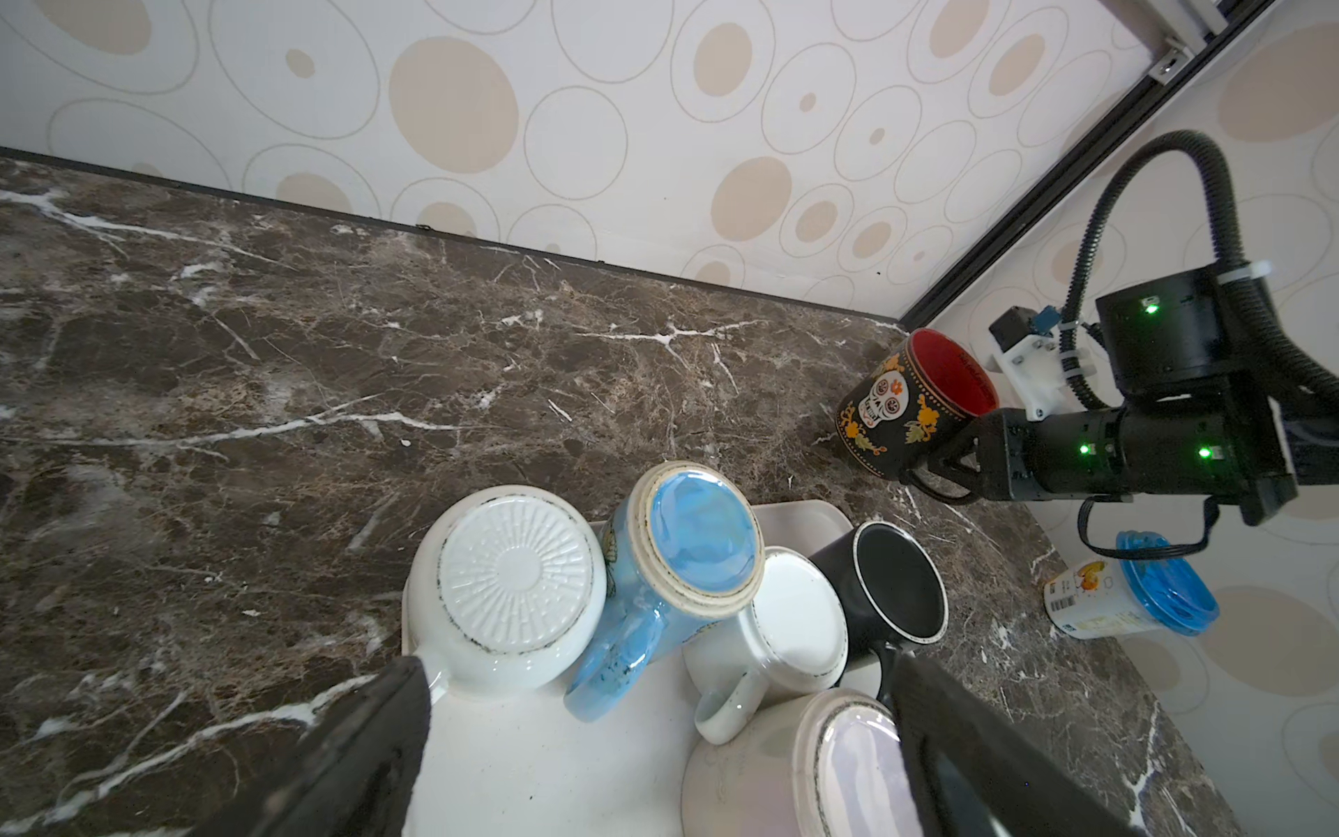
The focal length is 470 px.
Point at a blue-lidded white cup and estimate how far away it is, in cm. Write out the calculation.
Location: (1130, 602)
Edges: (1130, 561), (1132, 633)
Size in pixels = √((1132 − 1130)² + (633 − 561)²) = 72 px
Real size ≈ 7.3 cm
Distance = focal length × real size ÷ size in pixels = 470 × 7.3 ÷ 72 = 47.7 cm
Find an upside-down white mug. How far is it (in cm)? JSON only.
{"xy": [515, 572], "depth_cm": 22.5}
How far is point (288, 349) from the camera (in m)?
0.332
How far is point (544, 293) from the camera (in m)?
0.472
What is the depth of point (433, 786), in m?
0.236
